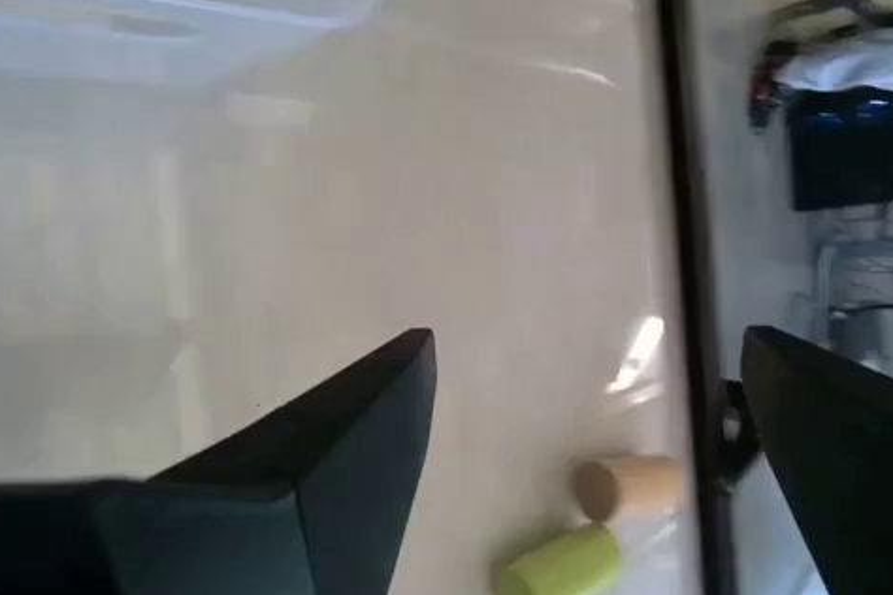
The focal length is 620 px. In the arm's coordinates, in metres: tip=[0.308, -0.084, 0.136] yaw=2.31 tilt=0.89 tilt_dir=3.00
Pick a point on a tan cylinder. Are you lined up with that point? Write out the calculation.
Tan cylinder: at (624, 486)
Going straight down, the gripper lands at: (269, 361)
Error right in the image ≈ 0.173 m
Error up in the image ≈ -0.063 m
Image right, in the arm's axes = (cos(yaw), sin(yaw)) = (cos(2.31), sin(2.31)) = (-0.674, 0.739)
Image up, in the arm's axes = (-sin(yaw), cos(yaw)) = (-0.739, -0.674)
Move = error right × image right + error up × image up = 0.173 × (-0.674, 0.739) + (-0.063) × (-0.739, -0.674) = (-0.070, 0.170) m
Goal = tip + move = (0.308, -0.084) + (-0.070, 0.170) = (0.238, 0.086) m
Length of the move = √((-0.070)² + 0.170²) = 0.184 m
Lined up (within 0.02 m)? 0.184 ≥ 0.02, so no
